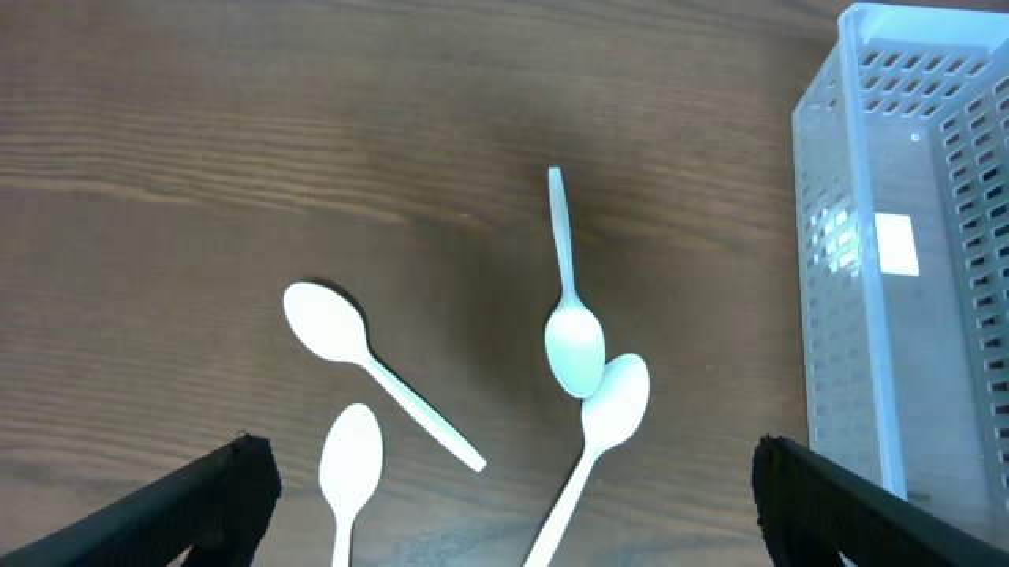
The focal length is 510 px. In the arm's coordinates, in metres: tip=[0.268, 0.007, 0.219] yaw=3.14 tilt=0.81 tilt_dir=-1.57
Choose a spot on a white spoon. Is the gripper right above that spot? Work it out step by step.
White spoon: pixel (352, 449)
Where the gripper would land: (508, 469)
Gap right in the image: about -0.096 m
Gap up in the image: about 0.011 m
Image right, in the arm's axes = (cos(yaw), sin(yaw)) = (cos(3.14), sin(3.14)) = (-1.000, 0.002)
Image up, in the arm's axes = (-sin(yaw), cos(yaw)) = (-0.002, -1.000)
Move = gap right * image right + gap up * image up = -0.096 * (-1.000, 0.002) + 0.011 * (-0.002, -1.000) = (0.096, -0.011) m
Goal = tip + move = (0.268, 0.007) + (0.096, -0.011) = (0.364, -0.004) m
Length of the move = sqrt(0.096^2 + (-0.011)^2) = 0.097 m
Lined up (within 0.02 m)? 0.097 >= 0.02, so no
